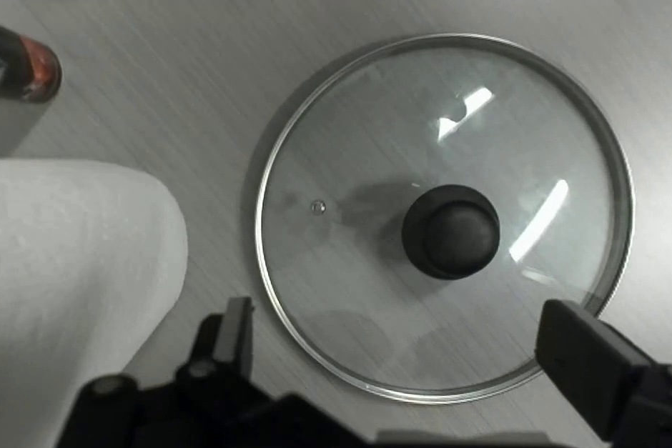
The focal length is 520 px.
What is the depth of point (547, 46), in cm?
33.5
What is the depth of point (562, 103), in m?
0.340
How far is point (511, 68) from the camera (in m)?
0.337
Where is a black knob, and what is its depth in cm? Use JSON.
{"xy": [451, 226], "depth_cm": 30.0}
